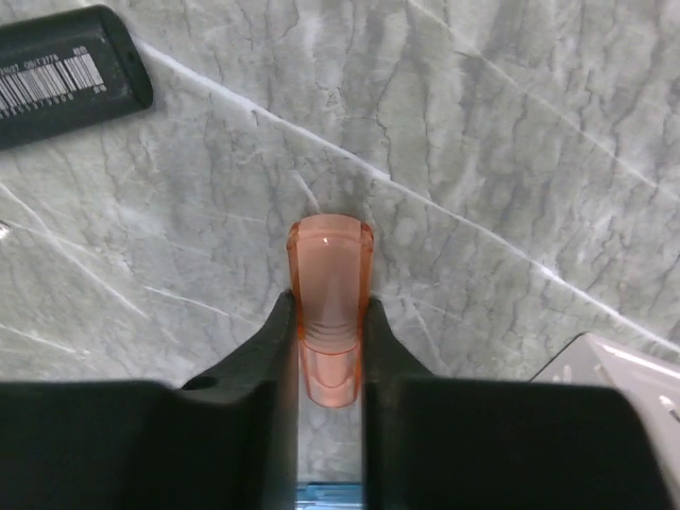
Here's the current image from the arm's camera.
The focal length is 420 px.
The surface at <158, 326> lies at a distance from the surface at <363, 204> of about 9.3 cm.
Between the surface at <345, 158> and the surface at <158, 326>, the object deeper in the scene is the surface at <158, 326>.
The segment joining the surface at <222, 52> and the surface at <345, 158> has a length of 4.2 cm.
Checking the surface at <464, 214> against the surface at <222, 52>, the farther from the camera turns out to be the surface at <464, 214>.
The distance of the surface at <479, 103> from the surface at <480, 207> is about 3.2 cm.
Along the camera's viewing axis, the surface at <480, 207> is 12.9 cm out.
